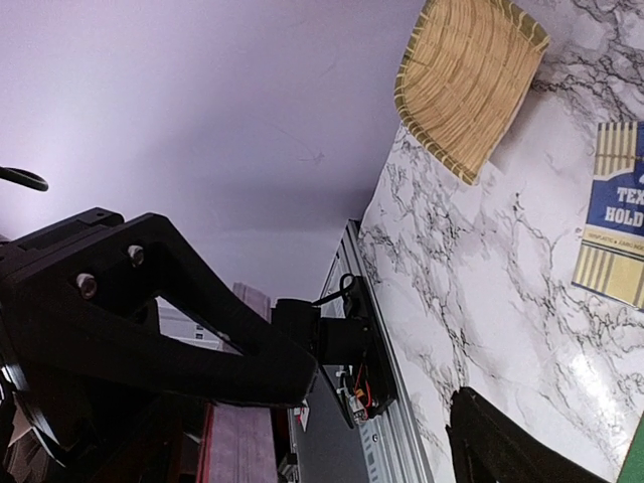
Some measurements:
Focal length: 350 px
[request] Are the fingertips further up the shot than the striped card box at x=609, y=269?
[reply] No.
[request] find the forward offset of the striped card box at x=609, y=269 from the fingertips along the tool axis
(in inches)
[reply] Looks like 1.8 in.
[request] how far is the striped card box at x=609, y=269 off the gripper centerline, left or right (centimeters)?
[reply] It comes to 14.4 cm to the right.
